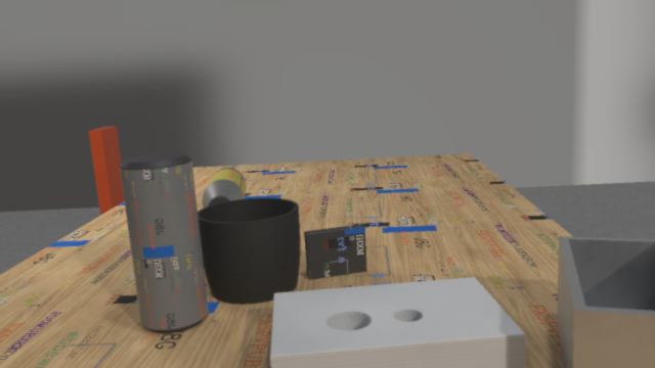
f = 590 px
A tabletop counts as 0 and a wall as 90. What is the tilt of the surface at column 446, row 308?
Approx. 0 degrees.
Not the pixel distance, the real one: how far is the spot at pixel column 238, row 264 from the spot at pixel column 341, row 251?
Approx. 10.6 centimetres.
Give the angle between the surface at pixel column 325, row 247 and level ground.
Approx. 90 degrees.
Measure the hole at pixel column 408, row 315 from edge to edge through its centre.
Approx. 1.9 centimetres.
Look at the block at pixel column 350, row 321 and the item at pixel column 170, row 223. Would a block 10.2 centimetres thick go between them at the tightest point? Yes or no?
No.
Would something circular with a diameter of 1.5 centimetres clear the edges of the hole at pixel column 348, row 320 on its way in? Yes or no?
Yes.
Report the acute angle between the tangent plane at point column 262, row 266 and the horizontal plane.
Approx. 85 degrees.
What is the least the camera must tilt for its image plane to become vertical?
Approx. 11 degrees.
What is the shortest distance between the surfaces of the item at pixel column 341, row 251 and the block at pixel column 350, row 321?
Approx. 10.3 centimetres.
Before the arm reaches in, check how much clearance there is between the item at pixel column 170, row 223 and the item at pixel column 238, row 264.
Approx. 1.4 centimetres.
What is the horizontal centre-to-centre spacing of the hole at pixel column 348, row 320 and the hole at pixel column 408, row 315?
Approx. 3.9 centimetres.
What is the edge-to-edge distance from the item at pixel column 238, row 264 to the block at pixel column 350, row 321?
Approx. 5.6 centimetres.
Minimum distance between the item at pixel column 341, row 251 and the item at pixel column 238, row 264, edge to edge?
Approx. 0.6 centimetres.
